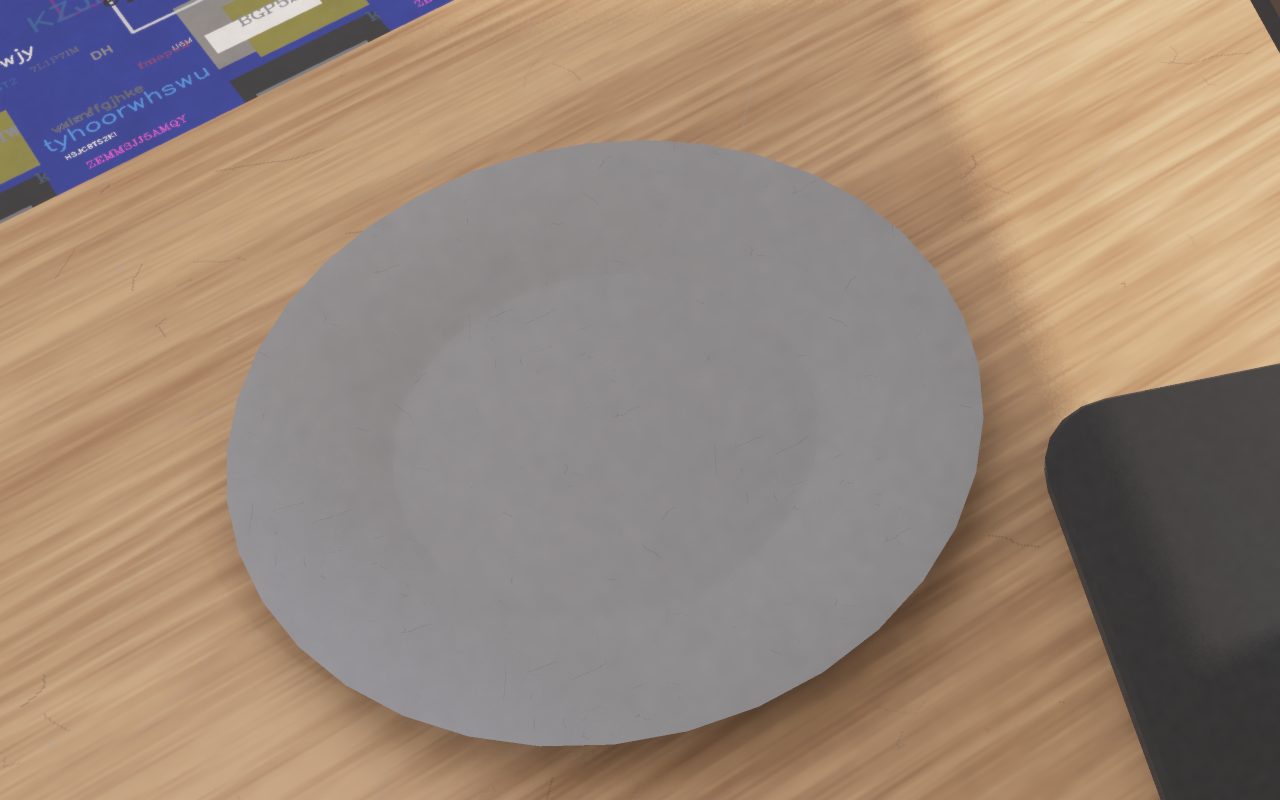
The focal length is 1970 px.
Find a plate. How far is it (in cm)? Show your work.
Pixel: (604, 443)
Endpoints: (229, 511), (979, 375)
Size in the image = √((979 − 229)² + (511 − 375)²) = 762 px
Actual size ≈ 23.7 cm
Distance from the camera = focal length × actual size / size in the image = 1970 × 23.7 / 762 = 61.3 cm
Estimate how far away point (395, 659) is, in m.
0.577
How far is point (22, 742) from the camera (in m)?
0.592
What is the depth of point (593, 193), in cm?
68.8
